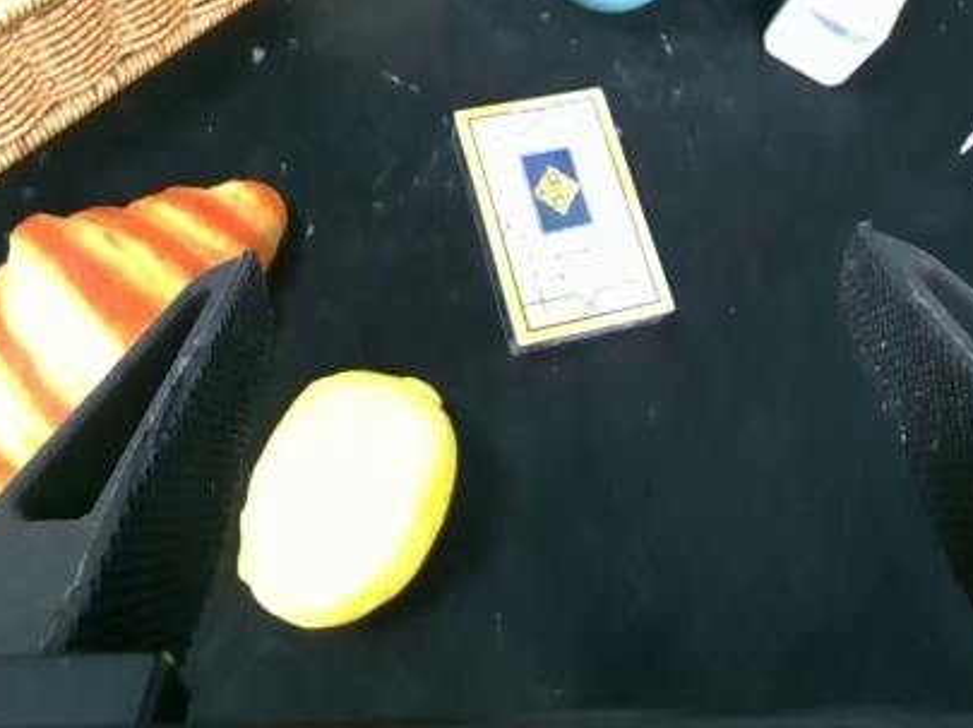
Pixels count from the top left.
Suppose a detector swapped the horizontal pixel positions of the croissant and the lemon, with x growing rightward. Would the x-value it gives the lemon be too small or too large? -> too small
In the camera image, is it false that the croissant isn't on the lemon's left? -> yes
